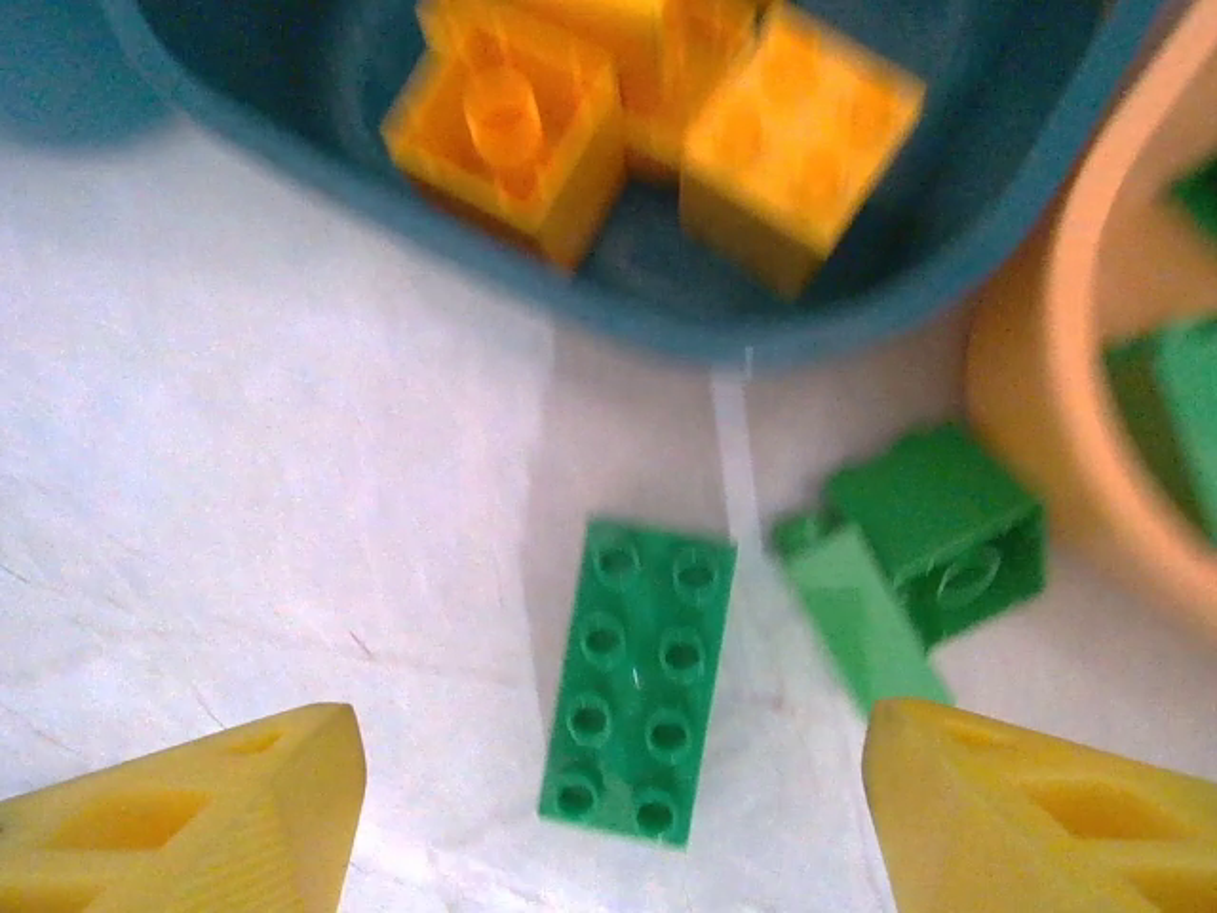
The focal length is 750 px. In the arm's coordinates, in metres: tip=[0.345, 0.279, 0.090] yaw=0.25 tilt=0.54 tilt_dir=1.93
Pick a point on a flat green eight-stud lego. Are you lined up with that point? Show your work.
Flat green eight-stud lego: at (637, 681)
Where the gripper would land: (629, 657)
Error right in the picture ≈ 0.002 m
Error up in the picture ≈ -0.006 m
Picture right, in the arm's axes = (cos(yaw), sin(yaw)) = (cos(0.25), sin(0.25)) = (0.969, 0.247)
Picture up, in the arm's axes = (-sin(yaw), cos(yaw)) = (-0.247, 0.969)
Move = error right · picture right + error up · picture up = 0.002 · (0.969, 0.247) + (-0.006) · (-0.247, 0.969) = (0.003, -0.005) m
Goal = tip + move = (0.345, 0.279) + (0.003, -0.005) = (0.348, 0.274) m
Distance to move = √(0.003² + (-0.005)²) = 0.006 m
Lined up (within 0.02 m)? 0.006 < 0.02, so yes
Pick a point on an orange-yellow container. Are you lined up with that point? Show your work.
Orange-yellow container: at (1063, 392)
Where the gripper would land: (629, 657)
Error right in the picture ≈ 0.063 m
Error up in the picture ≈ 0.044 m
Picture right, in the arm's axes = (cos(yaw), sin(yaw)) = (cos(0.25), sin(0.25)) = (0.969, 0.247)
Picture up, in the arm's axes = (-sin(yaw), cos(yaw)) = (-0.247, 0.969)
Move = error right · picture right + error up · picture up = 0.063 · (0.969, 0.247) + 0.044 · (-0.247, 0.969) = (0.050, 0.058) m
Goal = tip + move = (0.345, 0.279) + (0.050, 0.058) = (0.395, 0.337) m
Distance to move = √(0.050² + 0.058²) = 0.077 m
Lined up (within 0.02 m)? 0.077 ≥ 0.02, so no
